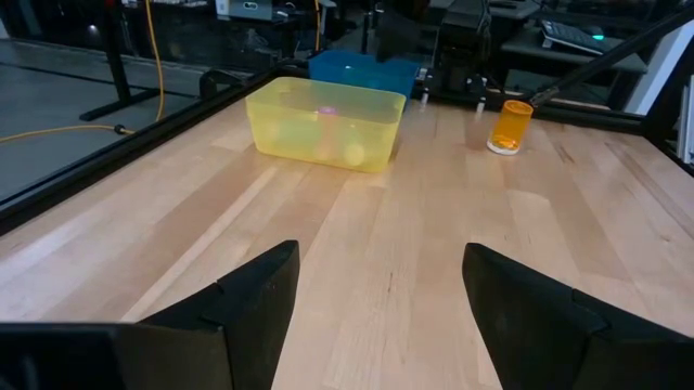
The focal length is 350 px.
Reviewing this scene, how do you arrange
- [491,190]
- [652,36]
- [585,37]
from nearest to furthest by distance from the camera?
[491,190] < [652,36] < [585,37]

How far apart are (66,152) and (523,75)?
94.95 inches

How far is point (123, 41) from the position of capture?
3.48 metres

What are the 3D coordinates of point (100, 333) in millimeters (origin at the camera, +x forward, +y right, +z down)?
(36, -26, 14)

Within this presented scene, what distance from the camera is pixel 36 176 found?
1.81 metres

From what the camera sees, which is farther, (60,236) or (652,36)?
(652,36)

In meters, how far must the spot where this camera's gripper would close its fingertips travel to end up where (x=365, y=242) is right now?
0.23

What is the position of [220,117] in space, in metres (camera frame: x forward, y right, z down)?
(0.568, -0.210, -0.131)

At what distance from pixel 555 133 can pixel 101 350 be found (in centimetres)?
74.4

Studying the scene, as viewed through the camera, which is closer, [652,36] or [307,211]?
[307,211]

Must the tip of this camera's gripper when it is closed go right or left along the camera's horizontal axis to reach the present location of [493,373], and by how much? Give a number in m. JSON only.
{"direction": "right", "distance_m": 0.087}

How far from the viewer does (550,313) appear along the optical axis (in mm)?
65

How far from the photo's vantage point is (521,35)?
114.6 centimetres

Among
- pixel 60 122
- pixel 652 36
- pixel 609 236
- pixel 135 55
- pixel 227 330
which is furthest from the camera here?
pixel 135 55

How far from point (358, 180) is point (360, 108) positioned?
14.3 centimetres

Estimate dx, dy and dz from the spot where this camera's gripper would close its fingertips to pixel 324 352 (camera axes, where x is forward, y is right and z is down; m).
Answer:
(0.126, -0.027, 0.086)

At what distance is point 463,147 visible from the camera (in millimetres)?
548

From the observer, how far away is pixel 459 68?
26.61 inches

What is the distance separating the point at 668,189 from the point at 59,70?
443.7 cm

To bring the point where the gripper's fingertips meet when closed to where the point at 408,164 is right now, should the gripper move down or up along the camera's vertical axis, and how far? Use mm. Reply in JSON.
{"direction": "up", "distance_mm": 66}

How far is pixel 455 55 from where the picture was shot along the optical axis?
2.197 feet

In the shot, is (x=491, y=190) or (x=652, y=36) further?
(x=652, y=36)

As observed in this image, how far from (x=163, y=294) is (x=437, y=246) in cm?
24.1

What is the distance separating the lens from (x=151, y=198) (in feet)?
1.20

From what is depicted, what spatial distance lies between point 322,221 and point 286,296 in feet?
0.87

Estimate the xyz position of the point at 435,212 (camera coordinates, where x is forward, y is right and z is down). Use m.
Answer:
(0.390, 0.095, 0.017)

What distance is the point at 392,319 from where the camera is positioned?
264 millimetres
